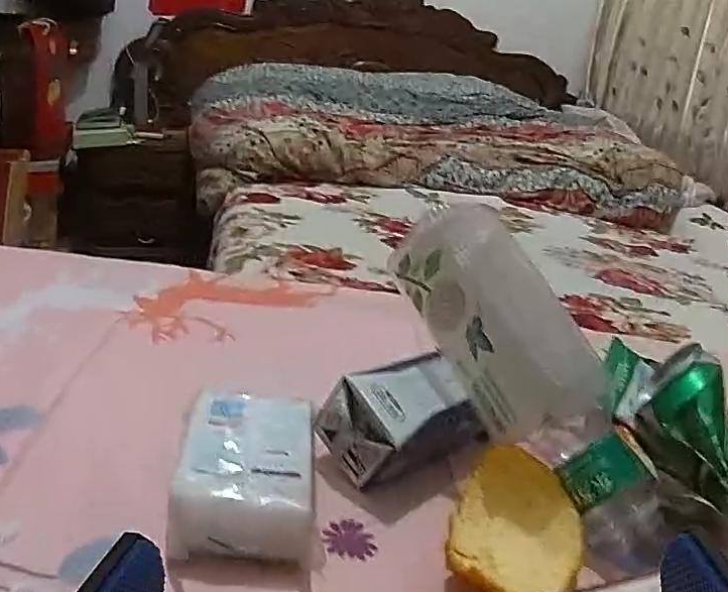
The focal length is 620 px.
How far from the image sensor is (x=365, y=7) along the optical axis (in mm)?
2219

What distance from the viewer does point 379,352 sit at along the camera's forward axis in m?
0.483

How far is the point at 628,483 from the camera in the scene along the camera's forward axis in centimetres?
27.0

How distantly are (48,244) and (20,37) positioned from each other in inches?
27.64

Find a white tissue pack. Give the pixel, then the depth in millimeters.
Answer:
(241, 475), 254 millimeters

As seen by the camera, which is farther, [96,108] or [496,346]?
[96,108]

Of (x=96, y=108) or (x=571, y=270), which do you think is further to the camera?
(x=96, y=108)

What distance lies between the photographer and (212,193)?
1.431 m

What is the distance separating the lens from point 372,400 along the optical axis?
0.303m

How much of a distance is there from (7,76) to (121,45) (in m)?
0.535

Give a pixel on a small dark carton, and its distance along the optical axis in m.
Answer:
(396,419), 0.297 m

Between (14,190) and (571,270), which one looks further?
(14,190)

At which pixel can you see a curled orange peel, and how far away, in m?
(516, 524), 0.273 m

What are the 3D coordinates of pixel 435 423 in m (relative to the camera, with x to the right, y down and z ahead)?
(0.036, 0.065, 0.310)

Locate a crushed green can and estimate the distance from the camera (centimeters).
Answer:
(711,445), 27.7 centimeters

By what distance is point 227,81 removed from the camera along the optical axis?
2015 mm

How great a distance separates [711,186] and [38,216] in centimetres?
219.3

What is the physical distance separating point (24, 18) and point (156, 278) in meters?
1.720

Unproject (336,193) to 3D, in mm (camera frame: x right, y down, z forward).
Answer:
(-65, -236, 1408)

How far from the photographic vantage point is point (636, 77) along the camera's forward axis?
216.1cm

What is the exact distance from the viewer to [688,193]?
1.657m

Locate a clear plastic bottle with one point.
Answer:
[502, 329]
